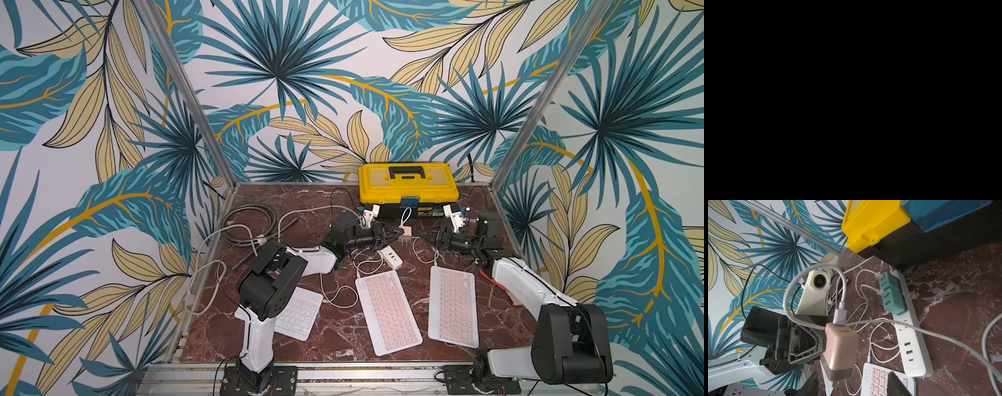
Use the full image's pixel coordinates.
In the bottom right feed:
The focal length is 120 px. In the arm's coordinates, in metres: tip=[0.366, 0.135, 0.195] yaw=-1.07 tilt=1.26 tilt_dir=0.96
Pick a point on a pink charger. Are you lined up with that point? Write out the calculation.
Pink charger: at (840, 350)
Going straight down, the gripper lands at: (951, 385)
Error right in the picture ~ -0.021 m
Error up in the picture ~ 0.024 m
Picture right, in the arm's axes = (cos(yaw), sin(yaw)) = (cos(-1.07), sin(-1.07)) = (0.480, -0.877)
Picture up, in the arm's axes = (-sin(yaw), cos(yaw)) = (0.877, 0.480)
Move = error right * picture right + error up * picture up = -0.021 * (0.480, -0.877) + 0.024 * (0.877, 0.480) = (0.011, 0.030) m
New position = tip + move = (0.366, 0.135) + (0.011, 0.030) = (0.377, 0.165) m
Length of the move = sqrt(0.011**2 + 0.030**2) = 0.032 m
Lined up (within 0.02 m)? 0.032 >= 0.02, so no
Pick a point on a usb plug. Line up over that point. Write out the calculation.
Usb plug: at (840, 314)
Going straight down, the gripper lands at: (951, 385)
Error right in the picture ~ -0.032 m
Error up in the picture ~ 0.068 m
Picture right, in the arm's axes = (cos(yaw), sin(yaw)) = (cos(-1.07), sin(-1.07)) = (0.480, -0.877)
Picture up, in the arm's axes = (-sin(yaw), cos(yaw)) = (0.877, 0.480)
Move = error right * picture right + error up * picture up = -0.032 * (0.480, -0.877) + 0.068 * (0.877, 0.480) = (0.044, 0.061) m
New position = tip + move = (0.366, 0.135) + (0.044, 0.061) = (0.410, 0.196) m
Length of the move = sqrt(0.044**2 + 0.061**2) = 0.075 m
Lined up already (within 0.02 m)? 0.075 >= 0.02, so no
